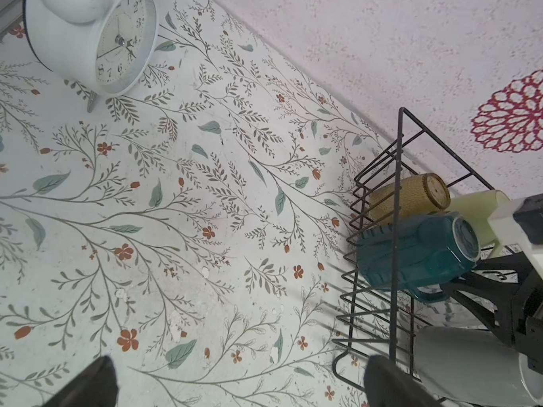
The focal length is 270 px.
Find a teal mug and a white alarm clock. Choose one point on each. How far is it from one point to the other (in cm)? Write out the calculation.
Teal mug: at (437, 242), depth ≈ 27.3 cm
White alarm clock: at (91, 25), depth ≈ 20.1 cm
Gap across the image ≈ 35.1 cm
Depth gap = 27.3 - 20.1 = 7.2 cm
Distance = √(gap across the image² + depth gap²) = √(35.1² + 7.2²) = 35.8 cm
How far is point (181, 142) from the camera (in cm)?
31.4
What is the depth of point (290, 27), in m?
0.436
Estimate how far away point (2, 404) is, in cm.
19.3
